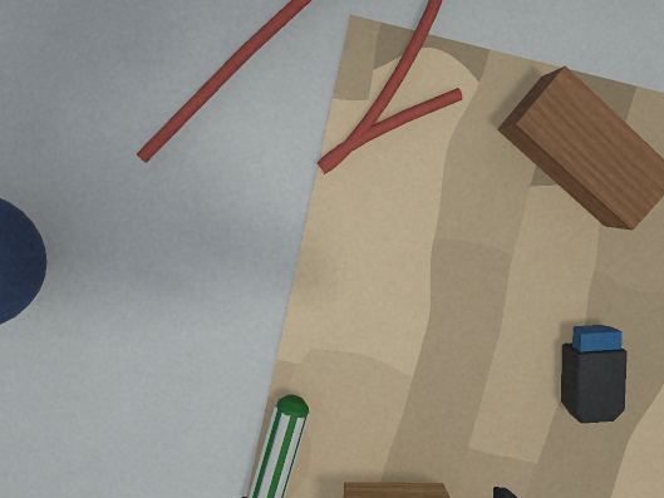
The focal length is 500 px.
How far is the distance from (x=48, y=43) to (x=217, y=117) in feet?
0.253

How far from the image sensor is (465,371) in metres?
0.240

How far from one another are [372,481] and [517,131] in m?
0.178

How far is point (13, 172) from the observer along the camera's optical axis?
21.7cm

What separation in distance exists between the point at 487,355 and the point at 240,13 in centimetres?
19.2

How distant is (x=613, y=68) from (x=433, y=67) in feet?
0.270

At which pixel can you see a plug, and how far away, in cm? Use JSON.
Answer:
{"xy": [594, 374], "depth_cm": 22.7}

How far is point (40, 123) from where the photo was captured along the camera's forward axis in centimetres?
21.5

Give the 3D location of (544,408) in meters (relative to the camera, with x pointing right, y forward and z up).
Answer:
(0.104, 0.245, -0.079)

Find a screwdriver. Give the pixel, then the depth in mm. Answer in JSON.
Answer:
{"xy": [274, 472], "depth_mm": 223}

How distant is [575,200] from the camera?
232 mm

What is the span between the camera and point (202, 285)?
22.8 centimetres

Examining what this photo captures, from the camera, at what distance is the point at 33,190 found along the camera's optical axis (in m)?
0.218

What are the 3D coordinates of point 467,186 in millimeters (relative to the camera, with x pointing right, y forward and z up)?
(62, 228, 29)

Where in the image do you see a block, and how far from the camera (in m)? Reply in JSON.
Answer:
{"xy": [589, 151], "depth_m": 0.209}

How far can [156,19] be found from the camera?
21.3 centimetres

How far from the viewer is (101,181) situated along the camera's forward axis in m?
0.220
